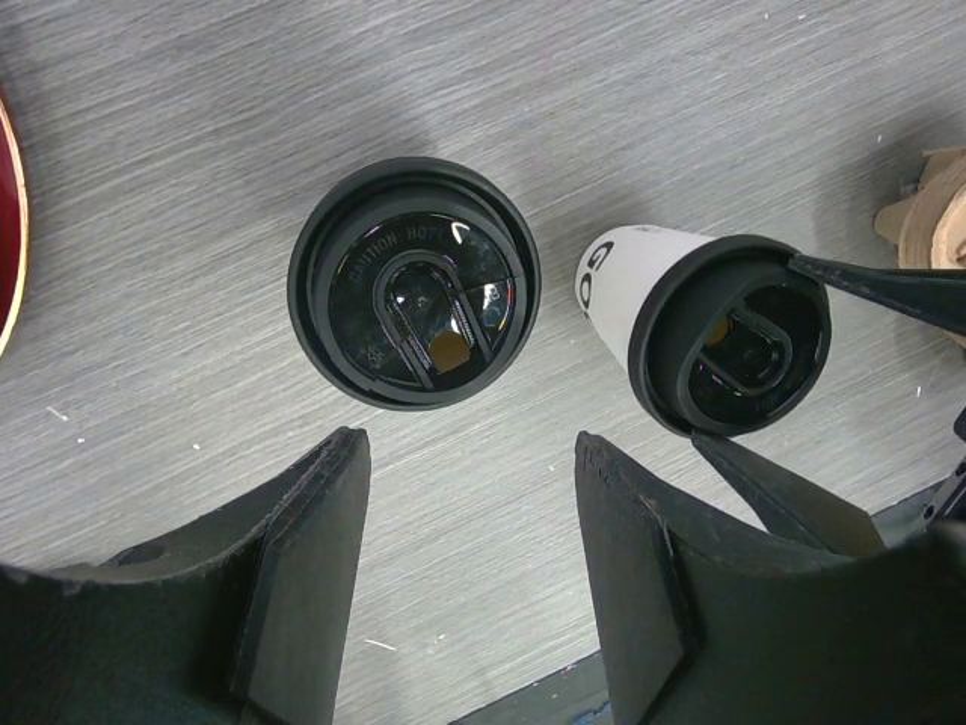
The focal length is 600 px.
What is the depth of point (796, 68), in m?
0.32
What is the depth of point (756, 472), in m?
0.23
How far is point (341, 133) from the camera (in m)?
0.28
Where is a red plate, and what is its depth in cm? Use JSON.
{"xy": [18, 225], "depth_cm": 24.4}
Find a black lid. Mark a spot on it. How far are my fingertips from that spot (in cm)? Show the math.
Where the fingertips would meet: at (470, 438), depth ≈ 14.9 cm
Black lid: at (414, 272), depth ≈ 19.4 cm
Ahead = object depth - fingertip depth = 19.4 - 14.9 = 4.5 cm
Right of the fingertips ≈ -1.9 cm
Down from the fingertips ≈ -4.9 cm
Distance = sqrt(ahead^2 + right^2 + down^2) = sqrt(4.5^2 + (-1.9)^2 + (-4.9)^2) = 6.9 cm
